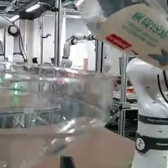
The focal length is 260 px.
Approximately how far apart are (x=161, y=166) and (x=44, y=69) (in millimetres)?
804

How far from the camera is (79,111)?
0.116 m

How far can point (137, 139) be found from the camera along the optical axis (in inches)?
34.94

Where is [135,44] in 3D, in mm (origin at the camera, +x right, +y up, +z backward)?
(38, 31, -215)

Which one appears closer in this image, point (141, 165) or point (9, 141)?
point (9, 141)

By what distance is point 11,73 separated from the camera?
101 millimetres

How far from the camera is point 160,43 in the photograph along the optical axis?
214 millimetres

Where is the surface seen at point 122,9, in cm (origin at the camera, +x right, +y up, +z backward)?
(2.6, 5.3, -19.6)

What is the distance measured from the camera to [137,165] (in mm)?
880

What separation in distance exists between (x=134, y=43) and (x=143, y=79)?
26.36 inches

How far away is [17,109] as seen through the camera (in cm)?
10.1

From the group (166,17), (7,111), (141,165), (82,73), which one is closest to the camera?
(7,111)

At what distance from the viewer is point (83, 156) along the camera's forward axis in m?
1.055

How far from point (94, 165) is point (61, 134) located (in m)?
0.898

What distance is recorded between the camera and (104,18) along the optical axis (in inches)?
7.88

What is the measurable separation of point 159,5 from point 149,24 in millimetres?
16

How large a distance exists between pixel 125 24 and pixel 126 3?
1.5 centimetres

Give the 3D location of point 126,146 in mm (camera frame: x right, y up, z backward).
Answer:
(182, -273, -1220)

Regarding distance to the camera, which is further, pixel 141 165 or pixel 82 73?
pixel 141 165

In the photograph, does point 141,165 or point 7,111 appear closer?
point 7,111

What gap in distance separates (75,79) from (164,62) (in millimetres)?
134

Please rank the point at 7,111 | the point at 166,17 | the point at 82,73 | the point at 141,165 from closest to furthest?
the point at 7,111, the point at 82,73, the point at 166,17, the point at 141,165

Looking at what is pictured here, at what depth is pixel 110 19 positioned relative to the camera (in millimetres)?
199
